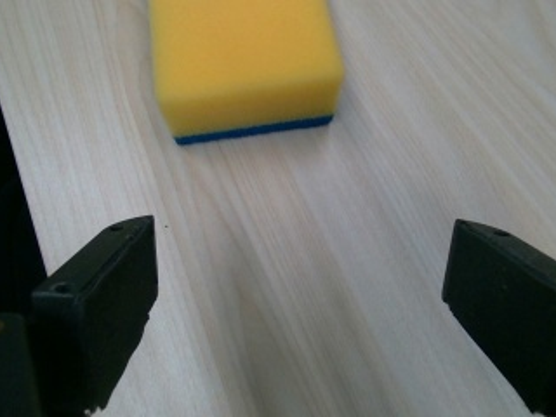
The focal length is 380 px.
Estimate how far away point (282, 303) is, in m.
0.14
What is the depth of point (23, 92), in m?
0.17
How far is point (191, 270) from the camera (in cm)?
14.9
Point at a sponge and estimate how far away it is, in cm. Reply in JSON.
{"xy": [244, 65], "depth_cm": 13.6}
